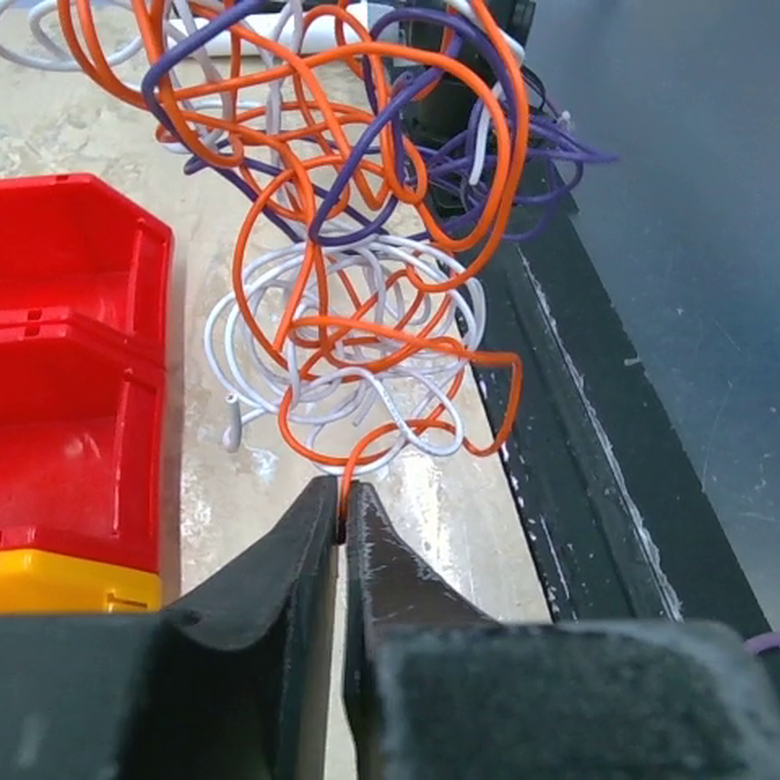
> How far is the yellow bin at pixel (18, 580) displaced sideways from the gripper fingers, in millimeters?
Roughly 141 mm to the left for the yellow bin at pixel (18, 580).
> right shift needed to reach the red plastic bin at pixel (7, 437)? Reply YES or NO.
NO
> Report the distance the yellow bin at pixel (18, 580) lies ahead of the fingertips along the gripper's heading. Measure in millimeters.
36 mm ahead.
> Forward gap along the approach axis between gripper tips and the red plastic bin at pixel (7, 437), in millimeters?
Around 150 mm forward.
